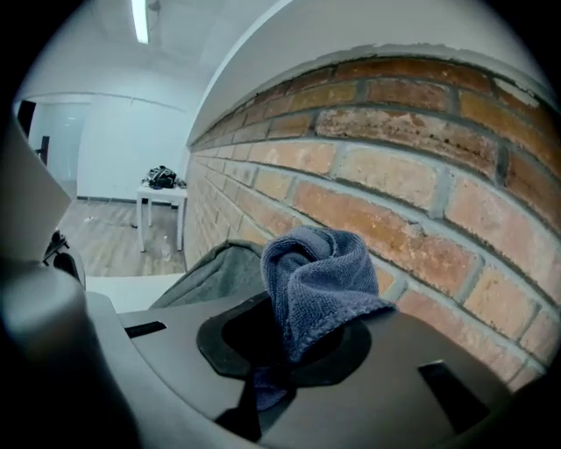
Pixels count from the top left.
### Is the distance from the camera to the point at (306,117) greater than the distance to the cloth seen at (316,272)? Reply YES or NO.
YES

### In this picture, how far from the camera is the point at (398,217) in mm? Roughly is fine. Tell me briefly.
The point at (398,217) sits about 106 millimeters away.

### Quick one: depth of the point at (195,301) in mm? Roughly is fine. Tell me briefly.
Depth: 140 millimeters.

